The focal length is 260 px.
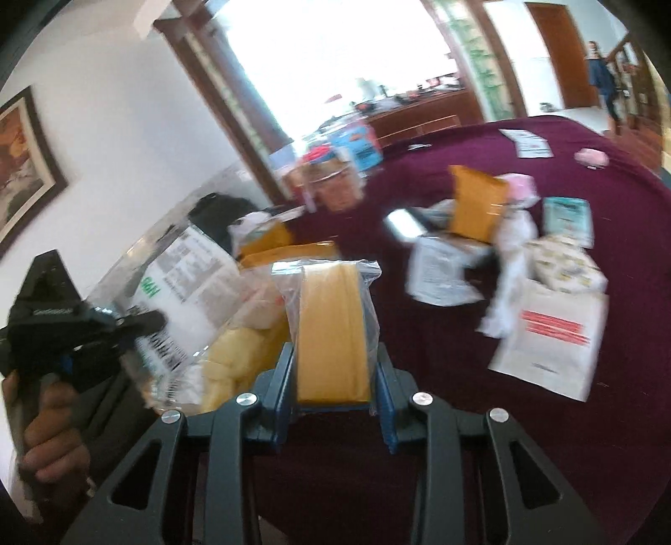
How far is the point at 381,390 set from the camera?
0.294ft

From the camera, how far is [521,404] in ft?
0.406

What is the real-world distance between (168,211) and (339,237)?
1.438 meters

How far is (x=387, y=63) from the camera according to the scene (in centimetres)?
102.0

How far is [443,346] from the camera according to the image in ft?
0.636

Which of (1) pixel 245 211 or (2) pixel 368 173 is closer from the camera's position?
(2) pixel 368 173

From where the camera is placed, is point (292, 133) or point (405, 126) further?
point (292, 133)

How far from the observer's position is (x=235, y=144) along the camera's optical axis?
154.9 centimetres

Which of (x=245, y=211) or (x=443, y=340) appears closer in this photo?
(x=443, y=340)

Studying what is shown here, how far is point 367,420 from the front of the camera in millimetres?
176

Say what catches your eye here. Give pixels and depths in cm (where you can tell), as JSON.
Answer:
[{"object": "bagged yellow sponge", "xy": [331, 327], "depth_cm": 11.8}, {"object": "lemon-print pack", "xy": [566, 264]}, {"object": "white cloth", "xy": [512, 268], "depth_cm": 18.3}, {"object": "maroon tablecloth", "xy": [461, 377], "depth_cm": 16.5}, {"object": "orange envelope", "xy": [474, 201], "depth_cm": 22.8}, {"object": "mask bag", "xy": [180, 285], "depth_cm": 20.1}]

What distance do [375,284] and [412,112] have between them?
1.158 m

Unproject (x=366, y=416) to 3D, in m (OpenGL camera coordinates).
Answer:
(0.025, -0.104, -0.179)

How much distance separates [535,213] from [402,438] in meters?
0.321

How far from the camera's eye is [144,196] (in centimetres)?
118.6

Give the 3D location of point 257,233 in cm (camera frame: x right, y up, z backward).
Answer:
(-17.0, 10.6, -54.3)

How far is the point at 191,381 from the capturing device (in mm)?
248

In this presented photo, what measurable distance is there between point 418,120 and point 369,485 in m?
1.361
